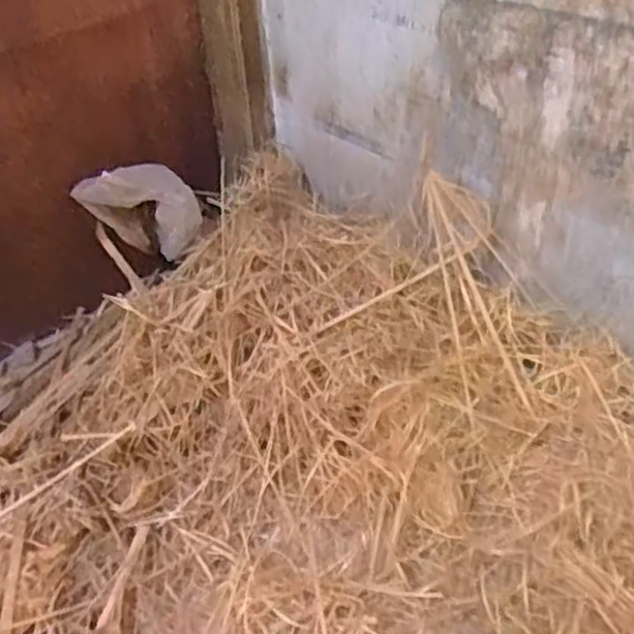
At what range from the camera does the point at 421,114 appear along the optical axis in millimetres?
1105

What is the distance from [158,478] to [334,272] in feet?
1.27

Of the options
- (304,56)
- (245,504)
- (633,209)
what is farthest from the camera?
(304,56)

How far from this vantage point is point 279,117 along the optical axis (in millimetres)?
1348

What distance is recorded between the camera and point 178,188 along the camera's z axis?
1216 mm

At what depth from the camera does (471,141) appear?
1065 mm

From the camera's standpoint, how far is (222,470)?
40.67 inches

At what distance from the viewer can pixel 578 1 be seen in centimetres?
85.9

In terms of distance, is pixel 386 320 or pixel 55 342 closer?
pixel 386 320

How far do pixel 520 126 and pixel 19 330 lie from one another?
0.89 metres

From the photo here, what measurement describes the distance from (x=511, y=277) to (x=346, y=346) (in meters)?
0.26

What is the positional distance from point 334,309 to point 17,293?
22.65 inches

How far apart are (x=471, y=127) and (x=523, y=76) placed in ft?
0.39

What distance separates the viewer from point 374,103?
1167mm

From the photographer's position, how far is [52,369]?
4.051 feet

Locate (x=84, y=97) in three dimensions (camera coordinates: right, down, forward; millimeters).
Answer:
(-390, -368, 1248)

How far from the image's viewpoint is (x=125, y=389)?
1054 millimetres

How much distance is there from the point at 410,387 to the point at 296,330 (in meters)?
0.18

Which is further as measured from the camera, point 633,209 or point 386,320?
point 386,320

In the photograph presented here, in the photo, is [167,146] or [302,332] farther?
[167,146]

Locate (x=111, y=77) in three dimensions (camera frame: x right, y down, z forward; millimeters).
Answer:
(-348, -406, 1256)

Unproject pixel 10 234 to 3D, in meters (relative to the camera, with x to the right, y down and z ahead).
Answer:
(-0.517, -0.140, 1.262)

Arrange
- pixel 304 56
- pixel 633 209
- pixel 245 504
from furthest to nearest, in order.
pixel 304 56 → pixel 245 504 → pixel 633 209
